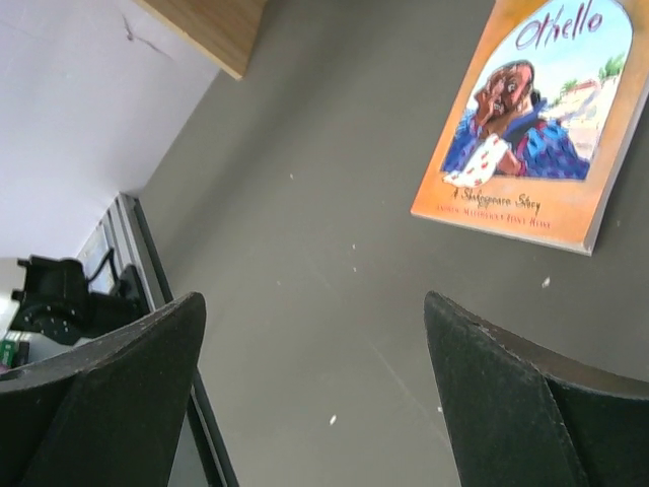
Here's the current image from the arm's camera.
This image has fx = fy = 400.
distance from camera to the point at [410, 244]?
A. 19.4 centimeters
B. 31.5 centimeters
B.
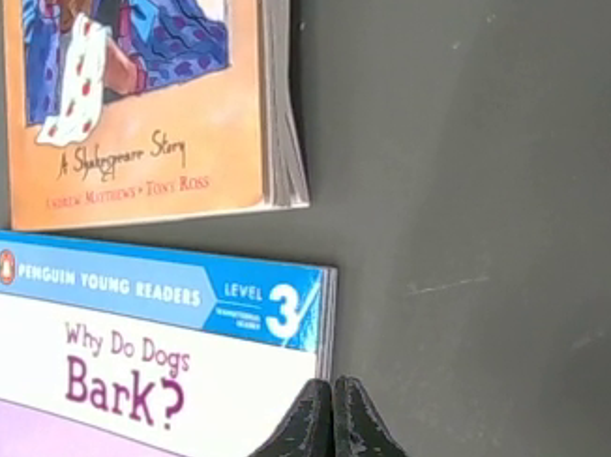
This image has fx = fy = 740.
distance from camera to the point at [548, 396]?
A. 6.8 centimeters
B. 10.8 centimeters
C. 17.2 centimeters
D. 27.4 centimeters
C.
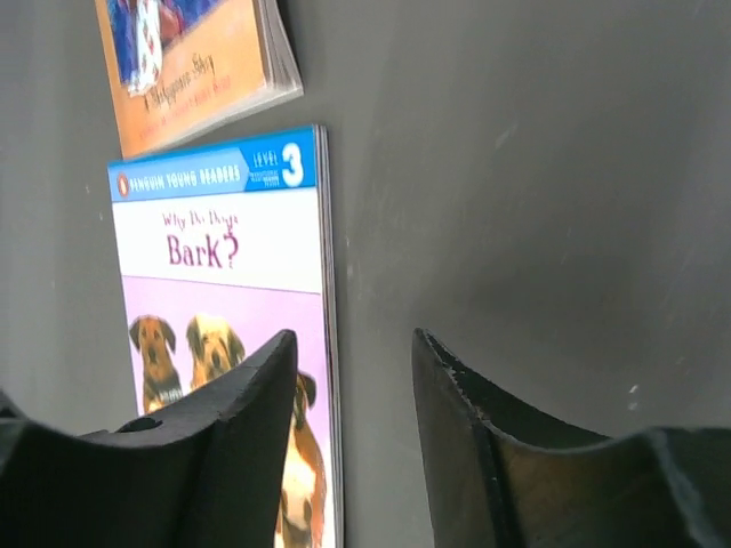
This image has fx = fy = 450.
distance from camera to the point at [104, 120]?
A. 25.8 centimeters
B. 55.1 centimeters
A.
